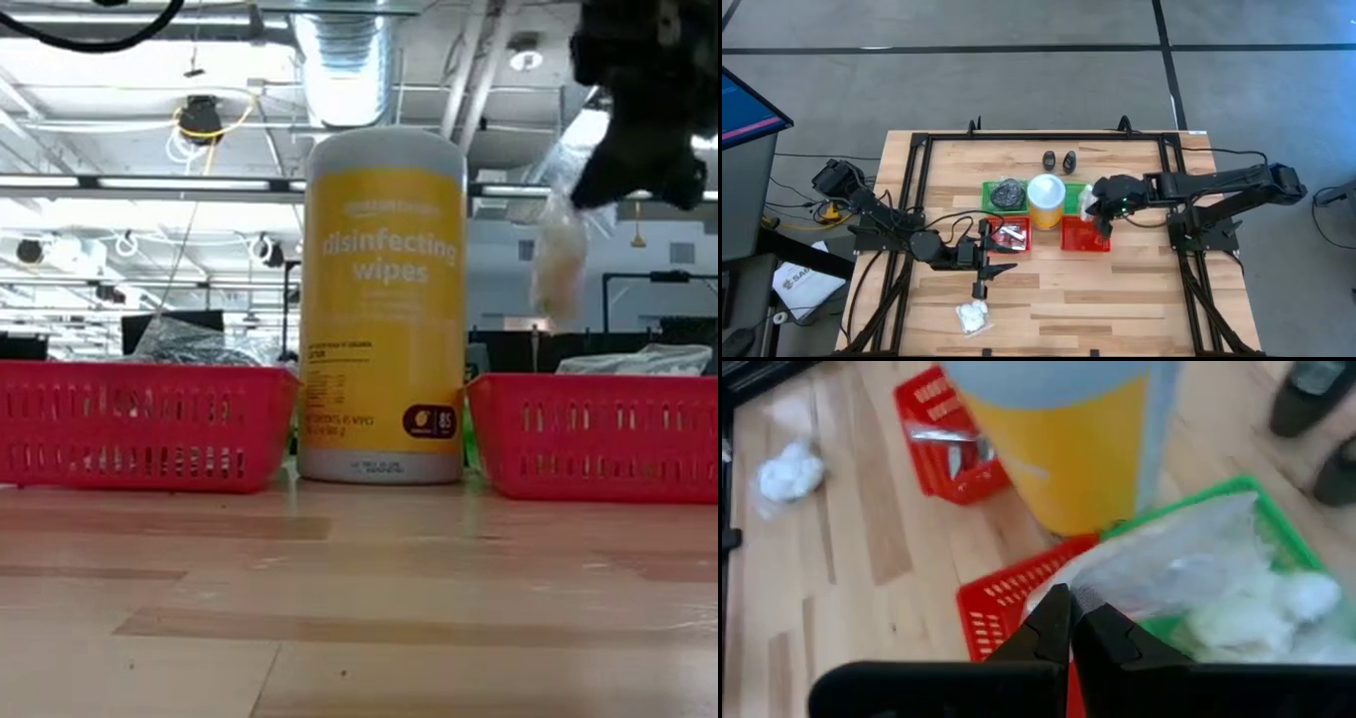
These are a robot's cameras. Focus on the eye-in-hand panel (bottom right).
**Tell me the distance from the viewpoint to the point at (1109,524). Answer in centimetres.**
Somewhere near 22.5 cm.

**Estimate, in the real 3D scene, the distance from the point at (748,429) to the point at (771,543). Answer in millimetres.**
Approximately 221 mm.

